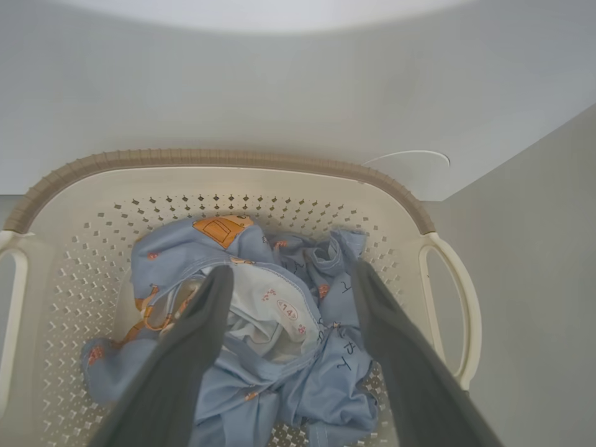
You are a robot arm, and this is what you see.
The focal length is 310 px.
Prompt: What depth does the camera see the spot at (x=589, y=237) at in cm?
Response: 44.7

Prompt: Measure the spot at (x=15, y=100) to the spot at (x=247, y=283), straight line. [cm]
Response: 18.2

Prompt: What's the distance from my viewpoint to the spot at (x=247, y=283) in cm?
Response: 24.2

Prompt: In the actual world, the spot at (x=589, y=237) is how far from the spot at (x=326, y=205) in cm?
Response: 45.4

Prompt: Is it the spot at (x=215, y=230) or the spot at (x=15, y=100) that's closer to the camera?
Response: spot at (x=15, y=100)

